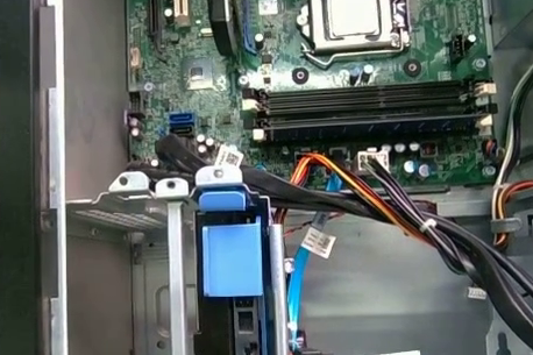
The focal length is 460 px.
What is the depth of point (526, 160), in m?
0.303
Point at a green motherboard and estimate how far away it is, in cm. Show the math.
Pixel: (178, 70)
Endpoints: (129, 68), (489, 68)
Apparent span = 489 − 129 = 360 px
Physical span ≈ 24.4 cm
Distance from the camera = focal length × physical span ÷ apparent span = 460 × 24.4 ÷ 360 = 31.2 cm
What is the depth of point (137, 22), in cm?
32.6
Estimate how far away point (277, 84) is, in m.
0.315
